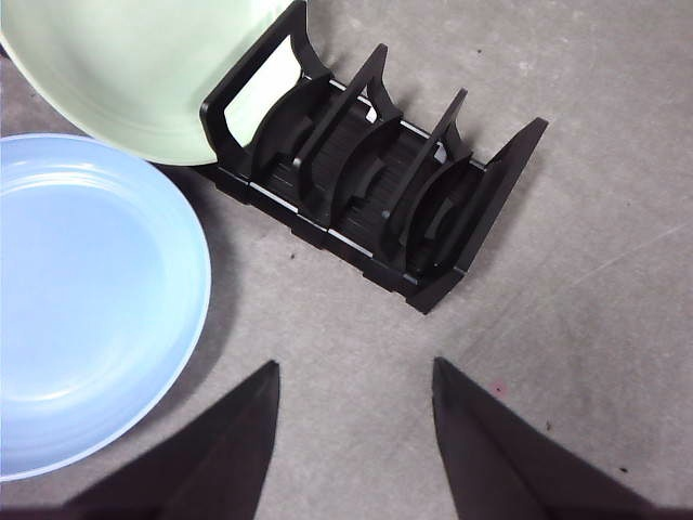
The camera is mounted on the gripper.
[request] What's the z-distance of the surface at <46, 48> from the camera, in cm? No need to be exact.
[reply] 25 cm
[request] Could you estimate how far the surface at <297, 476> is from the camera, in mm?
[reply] 281 mm
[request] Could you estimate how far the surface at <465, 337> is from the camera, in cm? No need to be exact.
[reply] 32 cm
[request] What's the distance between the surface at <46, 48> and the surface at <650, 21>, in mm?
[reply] 491 mm
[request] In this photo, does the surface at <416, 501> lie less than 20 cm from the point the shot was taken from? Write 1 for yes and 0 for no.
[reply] 0
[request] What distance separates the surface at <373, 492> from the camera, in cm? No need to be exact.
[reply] 28 cm
